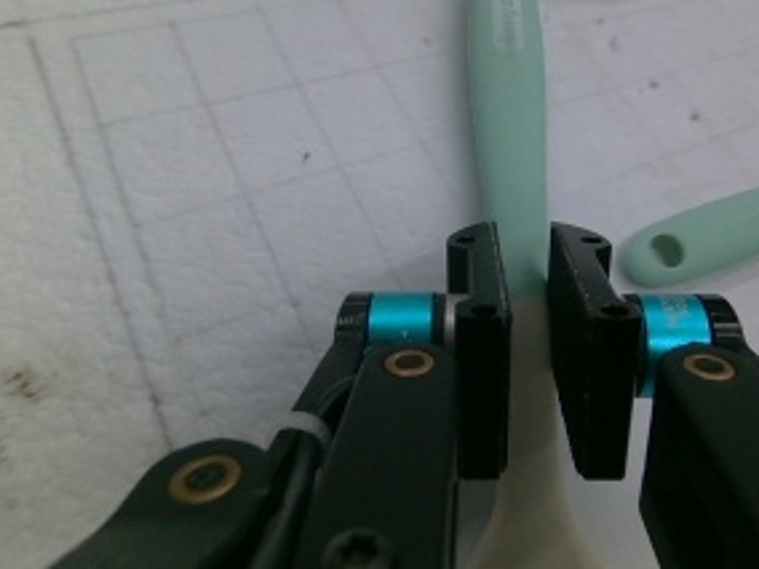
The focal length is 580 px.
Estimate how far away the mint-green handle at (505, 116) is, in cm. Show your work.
True span ≈ 1.6 cm
Endpoints: (472, 119), (546, 114)
Span in pixels = √((546 - 472)² + (119 - 114)²) = 74 px
Depth = focal length × true span / span in pixels = 580 × 1.6 / 74 = 12.5 cm
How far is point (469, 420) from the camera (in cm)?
7.5
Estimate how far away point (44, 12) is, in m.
0.122
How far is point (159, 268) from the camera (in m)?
0.102
